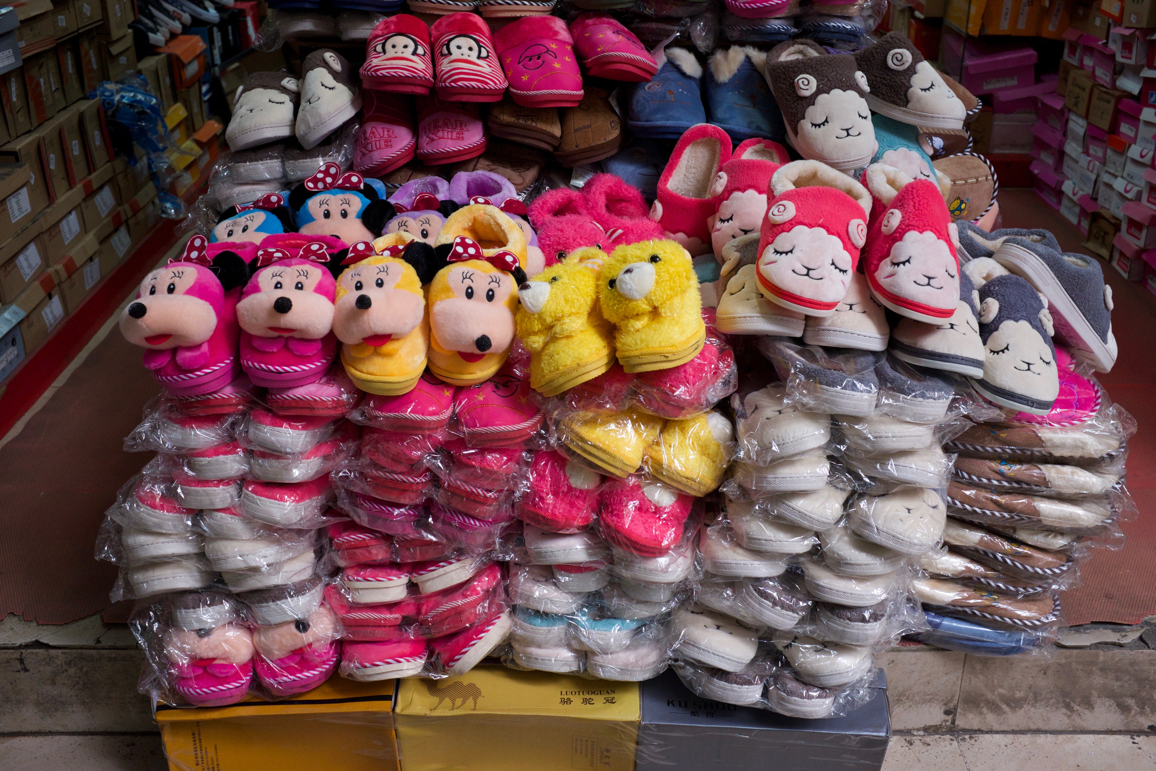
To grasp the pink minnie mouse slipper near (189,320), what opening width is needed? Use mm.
Looks like 105 mm.

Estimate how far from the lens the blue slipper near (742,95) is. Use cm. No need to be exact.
The camera is 138 cm from the blue slipper near (742,95).

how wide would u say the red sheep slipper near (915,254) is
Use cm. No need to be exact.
The red sheep slipper near (915,254): about 9 cm.

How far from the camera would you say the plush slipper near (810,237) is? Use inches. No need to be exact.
Its depth is about 39 in.

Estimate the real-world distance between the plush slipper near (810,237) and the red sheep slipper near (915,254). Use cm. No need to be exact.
Around 10 cm, point to point.

